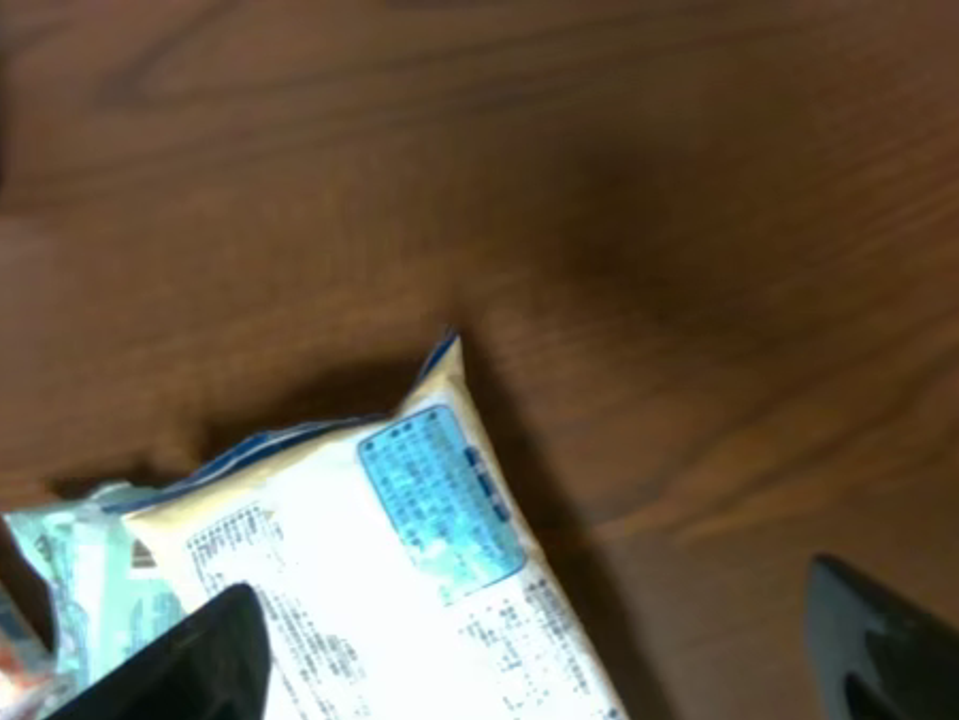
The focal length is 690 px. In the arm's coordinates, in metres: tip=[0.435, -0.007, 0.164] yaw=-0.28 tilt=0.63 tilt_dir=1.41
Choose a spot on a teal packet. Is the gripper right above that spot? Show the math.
Teal packet: pixel (118, 608)
Where the gripper would land: (555, 561)
Error right in the image ≈ -0.152 m
Error up in the image ≈ -0.017 m
Image right, in the arm's axes = (cos(yaw), sin(yaw)) = (cos(-0.28), sin(-0.28)) = (0.961, -0.276)
Image up, in the arm's axes = (-sin(yaw), cos(yaw)) = (0.276, 0.961)
Move = error right × image right + error up × image up = -0.152 × (0.961, -0.276) + (-0.017) × (0.276, 0.961) = (-0.151, 0.026) m
Target = tip + move = (0.435, -0.007) + (-0.151, 0.026) = (0.284, 0.019) m
Distance to move = √((-0.151)² + 0.026²) = 0.153 m
Lined up (within 0.02 m)? 0.153 ≥ 0.02, so no
